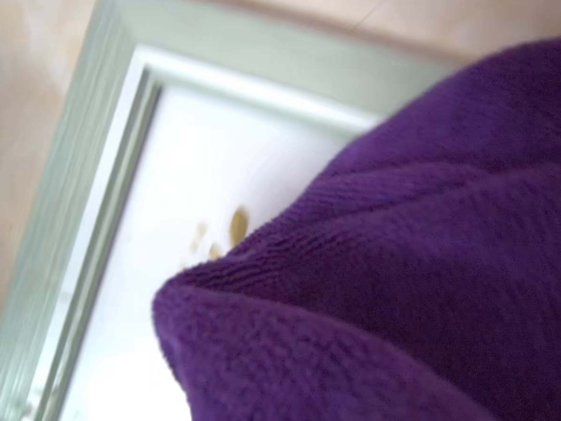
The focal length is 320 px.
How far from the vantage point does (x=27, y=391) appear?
110mm

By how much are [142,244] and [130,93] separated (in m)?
0.053

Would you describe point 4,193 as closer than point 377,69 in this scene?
No

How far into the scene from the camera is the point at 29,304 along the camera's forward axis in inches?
4.44

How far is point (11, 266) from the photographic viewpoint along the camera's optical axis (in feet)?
0.422

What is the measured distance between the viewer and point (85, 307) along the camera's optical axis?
0.116m

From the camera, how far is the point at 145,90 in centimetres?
12.1

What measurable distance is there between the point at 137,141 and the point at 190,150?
0.021 meters

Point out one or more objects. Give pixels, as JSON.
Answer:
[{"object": "cloth", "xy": [454, 313]}]

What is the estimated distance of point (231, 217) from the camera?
0.116 meters

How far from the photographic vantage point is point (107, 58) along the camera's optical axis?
120 mm

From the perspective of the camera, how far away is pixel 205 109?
12.1 centimetres

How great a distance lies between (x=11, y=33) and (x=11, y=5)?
1.2cm

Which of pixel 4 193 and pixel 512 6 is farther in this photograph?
pixel 4 193

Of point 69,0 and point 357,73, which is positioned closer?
point 357,73

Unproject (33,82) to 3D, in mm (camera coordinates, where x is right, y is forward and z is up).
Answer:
(-106, 134, 51)

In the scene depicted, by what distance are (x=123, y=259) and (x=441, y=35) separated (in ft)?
0.449

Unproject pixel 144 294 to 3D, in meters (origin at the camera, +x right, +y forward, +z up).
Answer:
(-0.052, 0.117, -0.030)
